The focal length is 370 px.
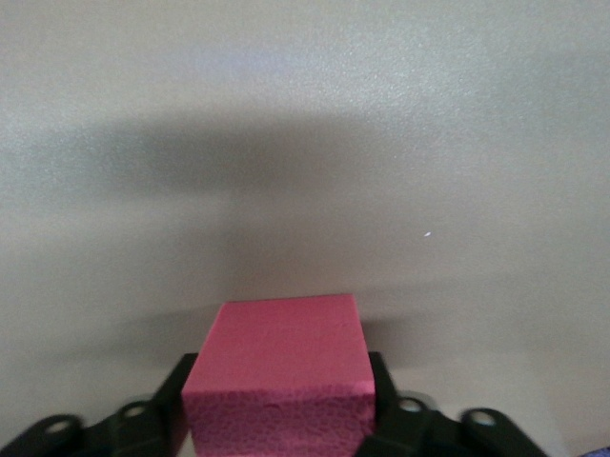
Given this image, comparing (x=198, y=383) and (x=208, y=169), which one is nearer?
(x=198, y=383)

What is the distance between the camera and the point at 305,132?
5.69 inches

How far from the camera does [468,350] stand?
170 mm

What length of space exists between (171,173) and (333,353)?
0.095 m

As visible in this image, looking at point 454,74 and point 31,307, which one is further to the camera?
point 31,307

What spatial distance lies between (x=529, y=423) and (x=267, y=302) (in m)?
0.144

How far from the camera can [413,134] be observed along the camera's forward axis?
14.4 cm

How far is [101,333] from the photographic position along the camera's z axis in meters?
0.172

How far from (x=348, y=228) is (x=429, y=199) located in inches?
1.38

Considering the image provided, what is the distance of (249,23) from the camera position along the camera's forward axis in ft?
0.439

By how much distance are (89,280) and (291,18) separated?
0.139 meters

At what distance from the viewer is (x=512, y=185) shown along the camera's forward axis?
148mm

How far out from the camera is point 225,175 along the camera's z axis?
0.150m

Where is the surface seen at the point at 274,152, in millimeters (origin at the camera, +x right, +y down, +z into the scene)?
(-13, -31, 147)

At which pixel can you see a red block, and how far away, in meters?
(277, 382), 0.111 meters

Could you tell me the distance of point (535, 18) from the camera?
0.131 m

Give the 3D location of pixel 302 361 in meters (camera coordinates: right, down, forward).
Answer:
(-0.002, 0.043, 0.120)

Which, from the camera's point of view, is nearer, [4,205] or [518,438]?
[518,438]
